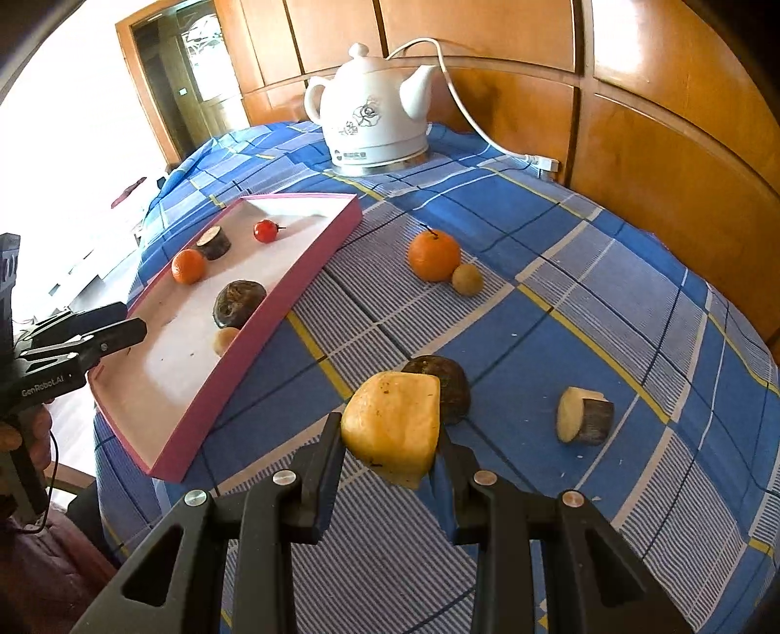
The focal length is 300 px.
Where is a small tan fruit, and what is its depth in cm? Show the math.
Position in the image: (467, 279)
Opposite edges: (456, 268), (480, 293)
Size in the image = sqrt((480 - 456)**2 + (293 - 268)**2) = 35 px
Physical size ~ 2.6 cm
Depth = focal length * physical size / size in the image = 300 * 2.6 / 35 = 22.3 cm
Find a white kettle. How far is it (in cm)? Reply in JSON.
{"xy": [372, 127], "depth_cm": 31.1}
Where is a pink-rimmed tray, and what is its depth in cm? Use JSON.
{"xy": [273, 312], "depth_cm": 21.5}
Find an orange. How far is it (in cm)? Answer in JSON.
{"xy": [433, 255], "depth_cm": 21.5}
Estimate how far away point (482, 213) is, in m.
0.280
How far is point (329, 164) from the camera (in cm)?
41.8
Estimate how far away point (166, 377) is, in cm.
21.4
